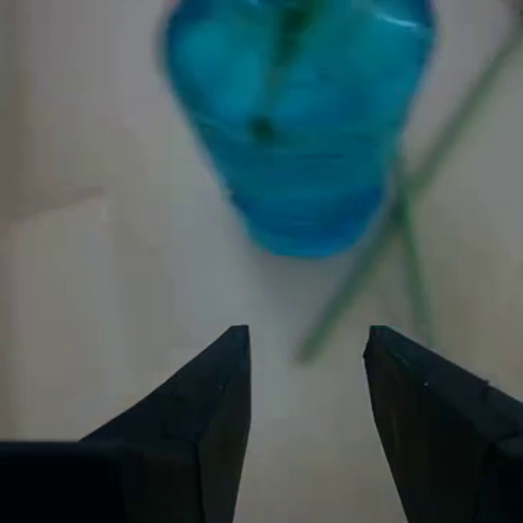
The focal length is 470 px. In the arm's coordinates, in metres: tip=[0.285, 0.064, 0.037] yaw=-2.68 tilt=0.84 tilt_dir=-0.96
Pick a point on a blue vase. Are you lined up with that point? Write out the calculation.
Blue vase: at (298, 118)
Where the gripper would land if it went straight down: (326, 391)
Error right in the picture ≈ 0.000 m
Error up in the picture ≈ 0.046 m
Picture right, in the arm's axes = (cos(yaw), sin(yaw)) = (cos(-2.68), sin(-2.68)) = (-0.895, -0.445)
Picture up, in the arm's axes = (-sin(yaw), cos(yaw)) = (0.445, -0.895)
Move = error right × picture right + error up × picture up = 0.000 × (-0.895, -0.445) + 0.046 × (0.445, -0.895) = (0.020, -0.041) m
New position = tip + move = (0.285, 0.064) + (0.020, -0.041) = (0.305, 0.023) m
Distance to move = √(0.020² + (-0.041)²) = 0.046 m
Lined up (within 0.02 m)? 0.046 ≥ 0.02, so no
